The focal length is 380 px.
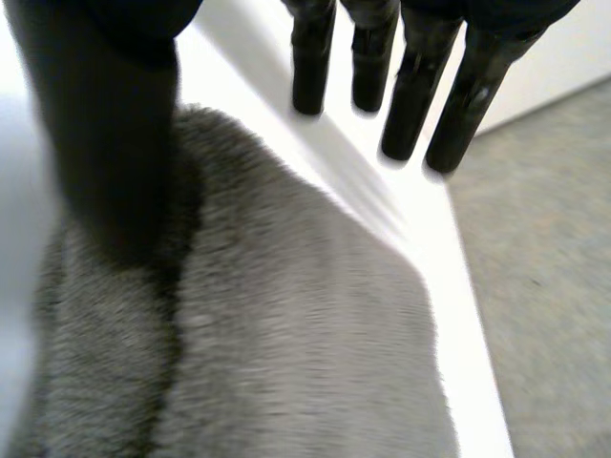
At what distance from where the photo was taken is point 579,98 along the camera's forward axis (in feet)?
2.367

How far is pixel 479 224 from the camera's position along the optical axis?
28.70 inches

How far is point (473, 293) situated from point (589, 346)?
7.07 inches

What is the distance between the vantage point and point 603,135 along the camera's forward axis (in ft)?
2.172

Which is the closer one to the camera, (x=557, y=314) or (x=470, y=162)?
(x=557, y=314)

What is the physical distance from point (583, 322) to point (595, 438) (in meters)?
0.152

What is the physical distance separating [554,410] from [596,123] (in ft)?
1.666

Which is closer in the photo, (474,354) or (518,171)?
(474,354)

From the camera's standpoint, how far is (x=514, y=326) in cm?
60.7

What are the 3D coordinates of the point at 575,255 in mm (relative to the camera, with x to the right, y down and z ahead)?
(440, 47, 600)

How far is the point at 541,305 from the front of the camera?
0.595m

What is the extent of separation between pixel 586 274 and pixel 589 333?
92 mm

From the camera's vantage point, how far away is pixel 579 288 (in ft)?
1.880

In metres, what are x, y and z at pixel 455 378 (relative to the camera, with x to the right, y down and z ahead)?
(0.186, 0.185, 0.453)

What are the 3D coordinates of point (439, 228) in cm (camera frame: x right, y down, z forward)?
(24.0, 0.5, 65.6)

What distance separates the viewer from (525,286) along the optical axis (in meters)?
0.623

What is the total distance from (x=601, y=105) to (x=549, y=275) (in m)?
0.348

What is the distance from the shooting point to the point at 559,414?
0.519 meters

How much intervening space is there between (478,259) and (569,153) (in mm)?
255

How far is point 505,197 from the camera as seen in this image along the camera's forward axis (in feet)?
2.369
